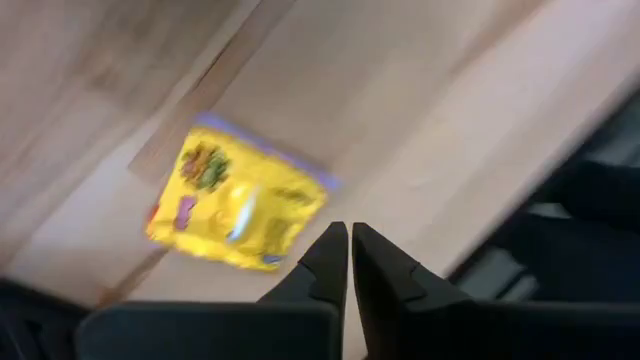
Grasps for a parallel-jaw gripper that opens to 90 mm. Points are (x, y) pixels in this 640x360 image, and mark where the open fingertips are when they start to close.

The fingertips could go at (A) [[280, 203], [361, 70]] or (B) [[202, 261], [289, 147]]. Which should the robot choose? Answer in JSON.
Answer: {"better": "B", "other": "finger_hits_object"}

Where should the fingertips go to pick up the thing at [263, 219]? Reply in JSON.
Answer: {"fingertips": [[151, 174], [306, 232]]}

